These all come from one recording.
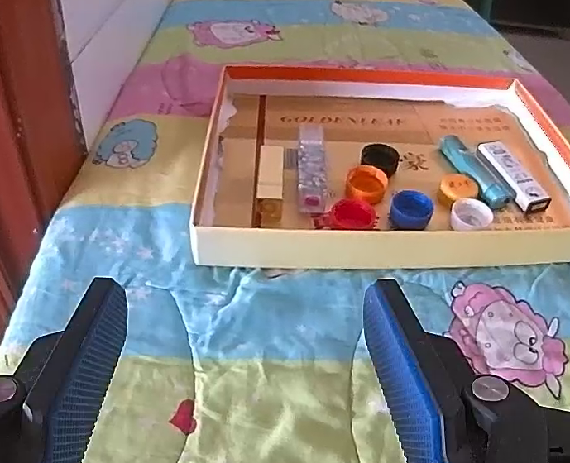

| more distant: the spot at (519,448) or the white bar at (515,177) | white bar at (515,177) |
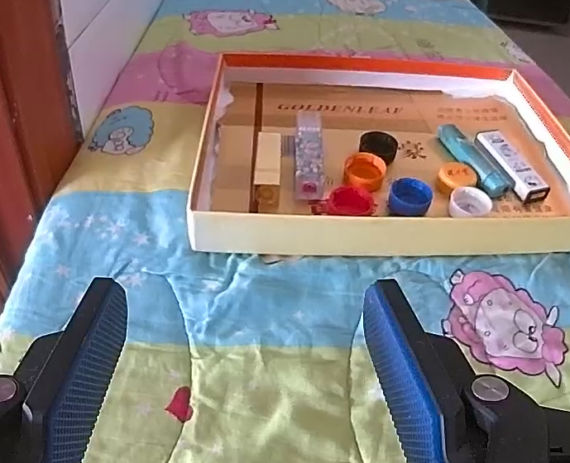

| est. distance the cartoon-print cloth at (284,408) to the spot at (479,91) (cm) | 38.4 |
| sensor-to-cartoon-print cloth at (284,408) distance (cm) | 24.2 |
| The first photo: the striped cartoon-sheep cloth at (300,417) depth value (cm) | 24.7 |
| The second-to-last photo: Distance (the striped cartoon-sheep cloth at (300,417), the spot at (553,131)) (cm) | 33.1 |
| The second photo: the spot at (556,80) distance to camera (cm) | 178.3 |
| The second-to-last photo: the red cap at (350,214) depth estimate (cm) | 35.5 |
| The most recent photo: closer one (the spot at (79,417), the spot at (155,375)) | spot at (79,417) |
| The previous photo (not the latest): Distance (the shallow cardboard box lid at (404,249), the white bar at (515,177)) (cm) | 14.0 |
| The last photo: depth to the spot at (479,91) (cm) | 48.1 |
